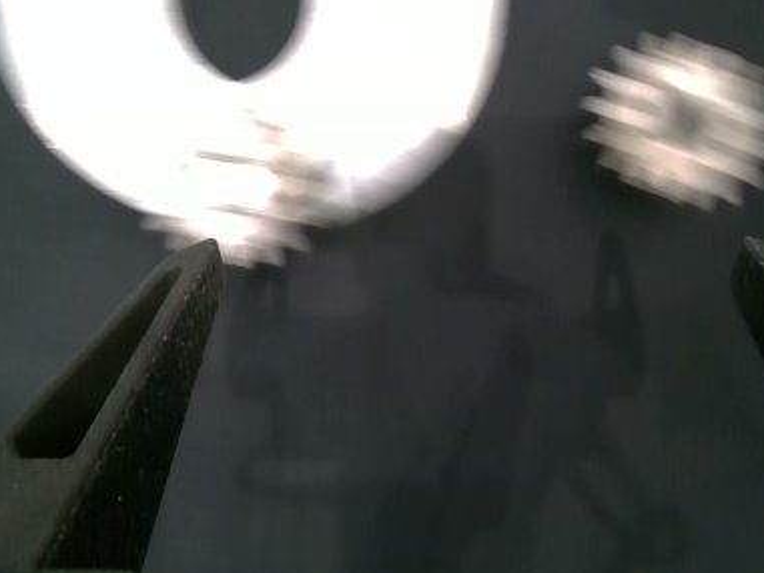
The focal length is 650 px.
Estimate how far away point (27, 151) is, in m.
0.204
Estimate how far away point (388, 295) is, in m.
0.212
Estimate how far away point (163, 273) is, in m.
0.108
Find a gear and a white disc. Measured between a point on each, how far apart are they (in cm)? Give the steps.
Gear: at (682, 129), depth ≈ 17.7 cm
White disc: at (375, 81), depth ≈ 19.2 cm
Difference across the image ≈ 8.6 cm
Depth difference = 19.2 − 17.7 = 1.5 cm
Straight-line distance = √(difference across the image² + depth difference²) = √(8.6² + 1.5²) = 8.7 cm
